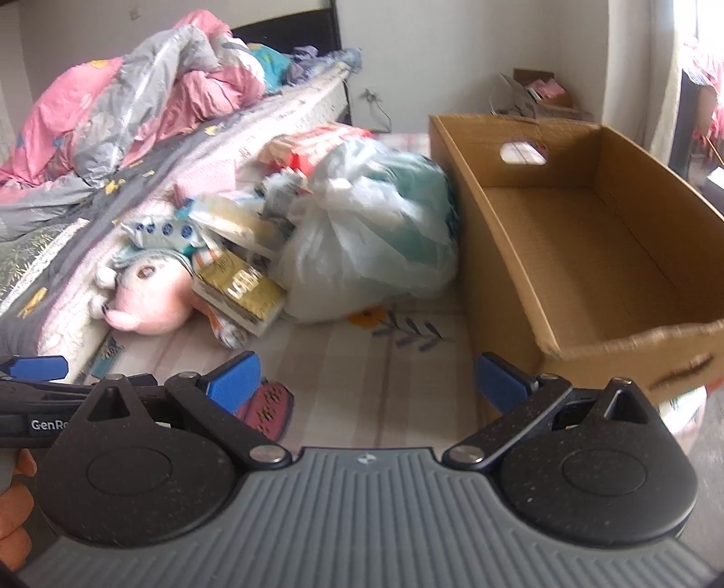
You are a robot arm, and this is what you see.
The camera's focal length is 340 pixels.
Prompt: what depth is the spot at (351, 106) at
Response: 1.879 m

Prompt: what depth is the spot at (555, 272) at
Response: 0.327 m

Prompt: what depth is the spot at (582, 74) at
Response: 1.225 m

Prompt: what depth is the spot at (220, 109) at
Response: 0.989 m

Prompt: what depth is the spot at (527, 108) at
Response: 1.499 m

